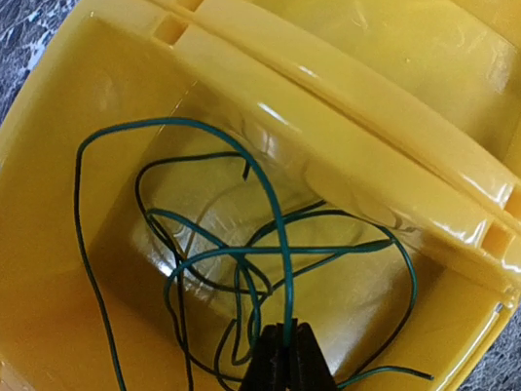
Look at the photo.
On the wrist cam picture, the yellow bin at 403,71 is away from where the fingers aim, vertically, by 7 centimetres up.
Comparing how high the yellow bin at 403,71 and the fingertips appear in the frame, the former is higher.
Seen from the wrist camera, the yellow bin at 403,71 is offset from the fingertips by 5 centimetres right.
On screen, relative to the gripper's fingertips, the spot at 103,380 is lower.
